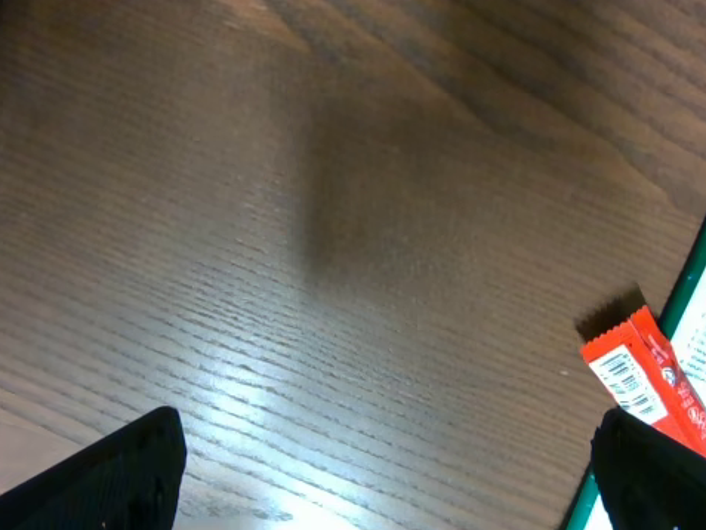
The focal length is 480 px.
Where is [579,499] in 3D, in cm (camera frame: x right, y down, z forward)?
(10.0, 10.4, 20.5)

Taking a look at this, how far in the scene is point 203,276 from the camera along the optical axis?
198 mm

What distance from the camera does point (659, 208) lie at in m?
0.19

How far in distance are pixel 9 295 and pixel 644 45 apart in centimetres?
27.4

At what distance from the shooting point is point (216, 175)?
7.61 inches

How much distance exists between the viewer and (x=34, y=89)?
0.19 meters

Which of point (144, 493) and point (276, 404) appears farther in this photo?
point (276, 404)

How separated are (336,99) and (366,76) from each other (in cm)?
1.5

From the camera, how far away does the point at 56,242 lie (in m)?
0.20

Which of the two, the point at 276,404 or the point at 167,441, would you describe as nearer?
the point at 167,441

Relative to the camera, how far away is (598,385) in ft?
0.66

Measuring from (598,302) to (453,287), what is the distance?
6.3 centimetres

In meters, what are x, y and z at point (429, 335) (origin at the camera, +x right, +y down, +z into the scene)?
(0.032, 0.029, 0.199)

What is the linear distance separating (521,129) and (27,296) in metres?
0.21

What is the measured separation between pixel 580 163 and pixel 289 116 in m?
0.12

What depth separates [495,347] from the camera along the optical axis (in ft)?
0.65

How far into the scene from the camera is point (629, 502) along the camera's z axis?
0.08 metres

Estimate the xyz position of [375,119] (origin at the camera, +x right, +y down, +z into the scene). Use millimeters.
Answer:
(9, -58, 190)

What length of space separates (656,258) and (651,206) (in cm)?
2.2

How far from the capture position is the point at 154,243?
0.20 meters
